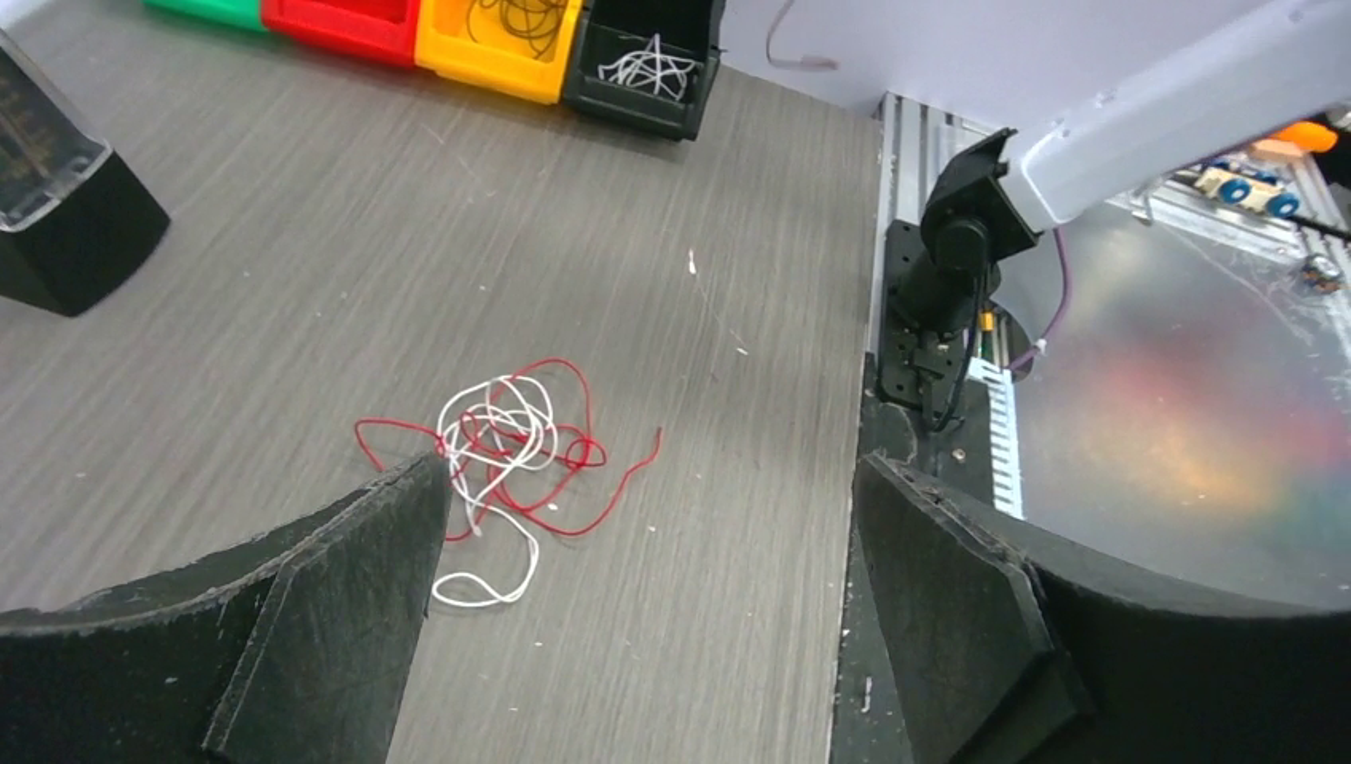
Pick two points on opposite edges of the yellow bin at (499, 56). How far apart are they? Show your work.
Actual size ≈ 12.5 cm
Edge pixels: (415, 51), (569, 51)
Apparent size = 569 − 415 = 154 px
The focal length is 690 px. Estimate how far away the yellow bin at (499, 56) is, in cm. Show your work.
Depth = focal length × actual size ÷ apparent size = 690 × 12.5 ÷ 154 = 56.0 cm
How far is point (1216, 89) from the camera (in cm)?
36.3
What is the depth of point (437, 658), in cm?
36.3
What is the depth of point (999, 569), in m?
0.087
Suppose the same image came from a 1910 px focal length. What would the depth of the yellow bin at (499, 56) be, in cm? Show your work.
Depth = focal length × actual size ÷ apparent size = 1910 × 12.5 ÷ 154 = 155.0 cm
